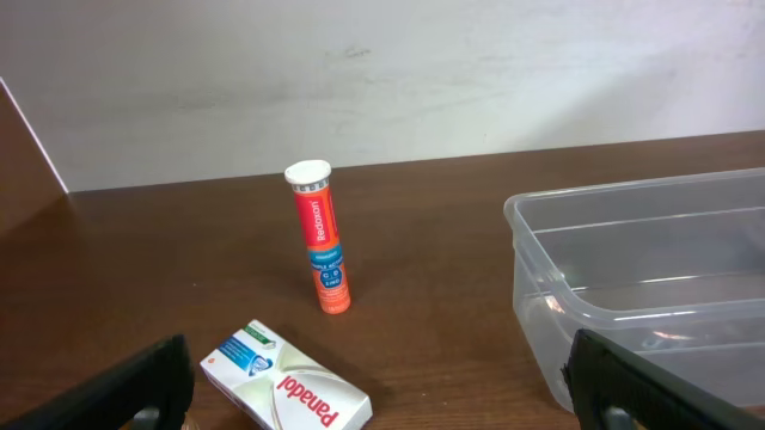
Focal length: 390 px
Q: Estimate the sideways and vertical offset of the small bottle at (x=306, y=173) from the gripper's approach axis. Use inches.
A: 2.1 in to the left, 0.9 in down
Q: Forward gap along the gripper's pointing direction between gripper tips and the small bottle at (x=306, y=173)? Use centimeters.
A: 19.3 cm
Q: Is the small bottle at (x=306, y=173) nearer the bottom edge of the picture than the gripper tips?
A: no
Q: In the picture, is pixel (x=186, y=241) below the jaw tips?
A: no
